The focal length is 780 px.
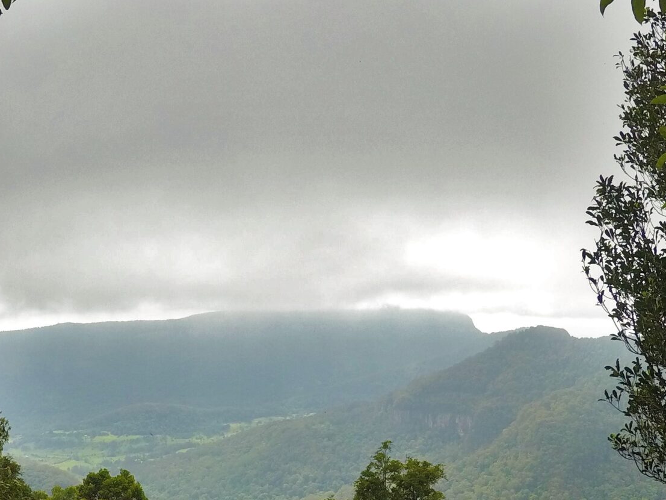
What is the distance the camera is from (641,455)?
224 inches

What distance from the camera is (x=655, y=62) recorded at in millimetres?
6452

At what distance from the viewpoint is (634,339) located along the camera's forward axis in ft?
19.2

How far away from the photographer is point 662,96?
2.37 m

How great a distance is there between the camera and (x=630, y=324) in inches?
231

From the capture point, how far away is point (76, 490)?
106 ft
